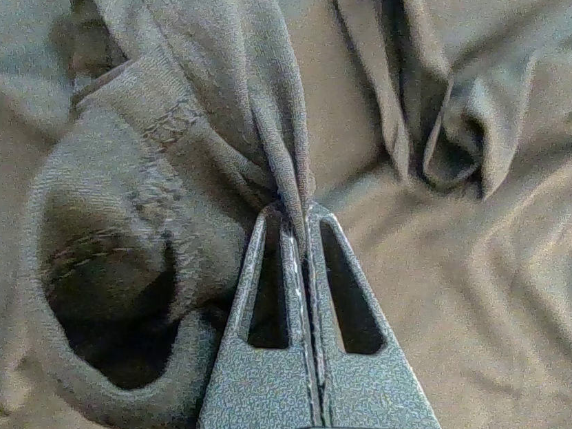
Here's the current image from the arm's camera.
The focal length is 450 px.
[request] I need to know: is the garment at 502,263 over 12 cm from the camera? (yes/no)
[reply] yes
